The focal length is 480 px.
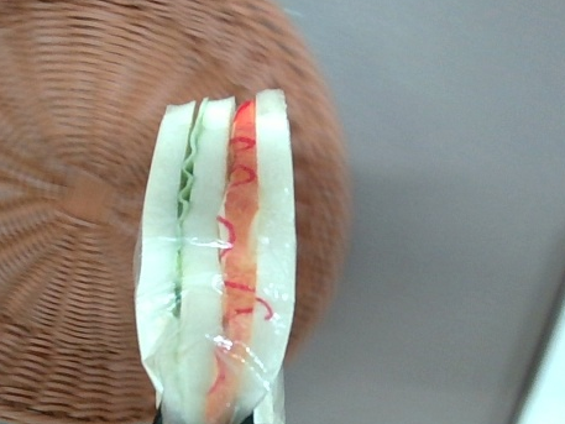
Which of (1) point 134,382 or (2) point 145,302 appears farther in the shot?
(1) point 134,382

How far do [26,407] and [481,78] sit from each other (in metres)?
0.342

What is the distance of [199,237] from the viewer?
0.137 meters

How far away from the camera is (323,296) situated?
262 millimetres

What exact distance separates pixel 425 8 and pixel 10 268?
29.9 cm

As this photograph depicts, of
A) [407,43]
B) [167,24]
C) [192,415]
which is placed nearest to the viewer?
[192,415]

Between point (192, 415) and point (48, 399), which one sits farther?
point (48, 399)

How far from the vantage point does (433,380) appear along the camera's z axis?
343 millimetres

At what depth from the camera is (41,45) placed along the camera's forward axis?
0.269 meters

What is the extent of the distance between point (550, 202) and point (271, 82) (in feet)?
0.643

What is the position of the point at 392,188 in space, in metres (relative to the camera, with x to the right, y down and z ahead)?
(0.068, -0.014, 0.309)

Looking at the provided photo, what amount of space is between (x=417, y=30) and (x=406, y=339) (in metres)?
0.198

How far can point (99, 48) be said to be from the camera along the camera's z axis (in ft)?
0.888

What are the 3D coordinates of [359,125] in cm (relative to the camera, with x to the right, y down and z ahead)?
(4.6, -5.2, 29.8)

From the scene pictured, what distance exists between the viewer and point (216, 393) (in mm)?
121

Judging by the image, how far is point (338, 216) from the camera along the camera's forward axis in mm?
251

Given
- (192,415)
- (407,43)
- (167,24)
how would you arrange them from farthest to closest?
1. (407,43)
2. (167,24)
3. (192,415)

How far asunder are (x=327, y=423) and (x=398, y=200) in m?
0.173

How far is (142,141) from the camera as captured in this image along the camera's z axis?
0.929 feet

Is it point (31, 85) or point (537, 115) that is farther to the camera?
point (537, 115)

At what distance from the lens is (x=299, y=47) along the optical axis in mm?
231

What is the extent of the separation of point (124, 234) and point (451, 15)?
232 millimetres

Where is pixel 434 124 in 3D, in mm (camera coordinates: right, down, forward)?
(91, -52, 301)
